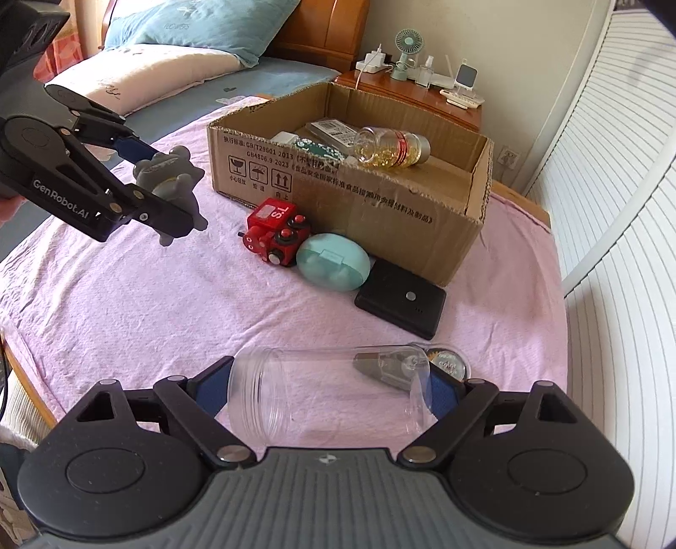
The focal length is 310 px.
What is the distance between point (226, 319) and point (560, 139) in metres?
1.29

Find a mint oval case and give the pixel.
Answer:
(333, 262)

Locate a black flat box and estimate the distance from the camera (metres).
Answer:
[401,302], 0.241 metres

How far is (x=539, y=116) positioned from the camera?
2.959 ft

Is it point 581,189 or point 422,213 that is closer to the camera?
point 422,213

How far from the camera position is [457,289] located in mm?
269

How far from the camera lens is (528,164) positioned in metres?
1.05

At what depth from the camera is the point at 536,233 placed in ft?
1.15

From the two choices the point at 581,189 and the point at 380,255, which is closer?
the point at 380,255

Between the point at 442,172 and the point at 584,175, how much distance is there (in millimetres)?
668

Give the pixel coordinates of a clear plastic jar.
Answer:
[320,393]

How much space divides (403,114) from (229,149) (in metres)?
0.26

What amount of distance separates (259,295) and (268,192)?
3.84 inches

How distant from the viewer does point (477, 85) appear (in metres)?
0.94

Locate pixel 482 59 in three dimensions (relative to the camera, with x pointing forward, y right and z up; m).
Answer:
(0.857, 0.597, 0.889)

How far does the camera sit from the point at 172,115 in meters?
0.59

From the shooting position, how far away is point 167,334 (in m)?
0.20

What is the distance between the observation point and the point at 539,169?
3.294ft

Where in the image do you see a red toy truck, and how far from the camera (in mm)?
[274, 237], 241 mm

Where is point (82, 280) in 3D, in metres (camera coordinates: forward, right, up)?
(0.217, -0.217, 0.009)
